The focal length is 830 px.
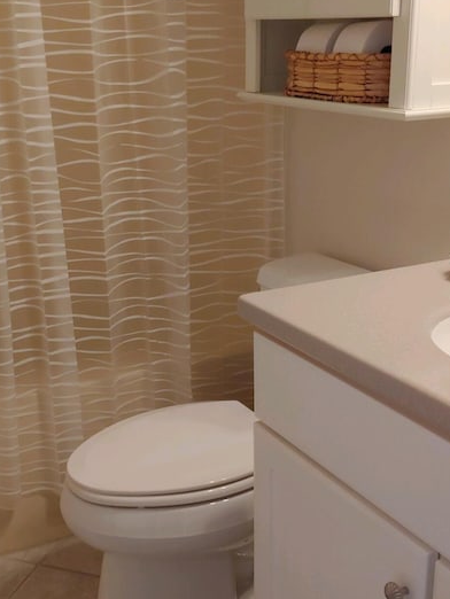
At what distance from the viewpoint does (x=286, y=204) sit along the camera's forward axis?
7.34ft

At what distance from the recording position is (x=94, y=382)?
7.00 ft

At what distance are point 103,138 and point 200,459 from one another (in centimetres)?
80

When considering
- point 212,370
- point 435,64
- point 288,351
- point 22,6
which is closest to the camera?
point 288,351

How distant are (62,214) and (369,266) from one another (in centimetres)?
74

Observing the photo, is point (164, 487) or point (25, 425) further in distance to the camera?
point (25, 425)

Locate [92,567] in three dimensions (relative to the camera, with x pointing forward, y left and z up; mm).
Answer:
(2085, 335, -678)

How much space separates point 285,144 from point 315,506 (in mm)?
1194

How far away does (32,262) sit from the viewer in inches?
77.3

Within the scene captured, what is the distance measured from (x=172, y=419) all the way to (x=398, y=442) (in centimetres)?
89

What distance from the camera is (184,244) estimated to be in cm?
211

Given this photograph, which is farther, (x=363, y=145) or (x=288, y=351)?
(x=363, y=145)

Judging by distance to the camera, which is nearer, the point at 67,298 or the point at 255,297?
the point at 255,297

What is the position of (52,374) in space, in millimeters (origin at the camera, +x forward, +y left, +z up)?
(2034, 426, -186)

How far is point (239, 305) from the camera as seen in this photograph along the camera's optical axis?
130 cm

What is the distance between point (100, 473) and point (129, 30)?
39.9 inches

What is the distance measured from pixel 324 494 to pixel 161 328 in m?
1.04

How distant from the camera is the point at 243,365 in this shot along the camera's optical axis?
7.65ft

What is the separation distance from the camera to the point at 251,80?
72.7 inches

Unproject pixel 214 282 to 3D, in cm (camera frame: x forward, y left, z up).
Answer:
(225, 3, 4)

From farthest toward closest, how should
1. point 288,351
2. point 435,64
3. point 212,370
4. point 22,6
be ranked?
point 212,370 → point 22,6 → point 435,64 → point 288,351

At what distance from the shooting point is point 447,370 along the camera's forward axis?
1.01 m

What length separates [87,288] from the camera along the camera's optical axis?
2065 mm
